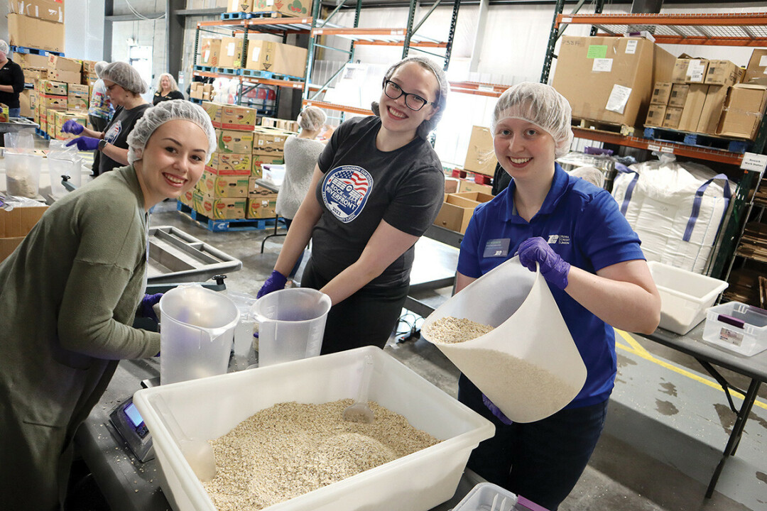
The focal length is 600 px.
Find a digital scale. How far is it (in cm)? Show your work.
Location: (134, 426)
Edges: (139, 460), (141, 382)
Size in pixels = √((141 - 139)² + (460 - 382)²) = 78 px
True size ≈ 18.3 cm
Distance from the camera = focal length · true size / size in pixels = 600 · 18.3 / 78 = 140.8 cm
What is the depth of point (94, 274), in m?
1.42
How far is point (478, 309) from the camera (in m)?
1.57
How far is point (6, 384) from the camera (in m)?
1.48
